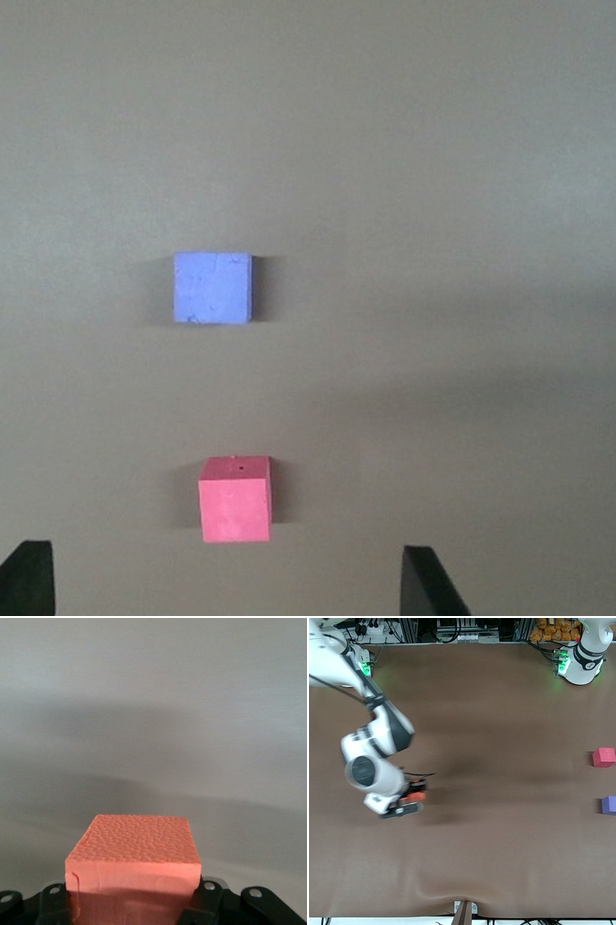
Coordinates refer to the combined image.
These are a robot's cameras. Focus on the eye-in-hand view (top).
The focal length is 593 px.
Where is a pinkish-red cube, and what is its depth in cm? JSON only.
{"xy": [236, 497], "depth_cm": 52.0}
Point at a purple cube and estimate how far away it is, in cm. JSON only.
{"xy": [210, 289], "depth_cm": 49.1}
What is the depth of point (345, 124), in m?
0.523
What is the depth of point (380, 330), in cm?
55.0
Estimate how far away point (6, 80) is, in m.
0.530
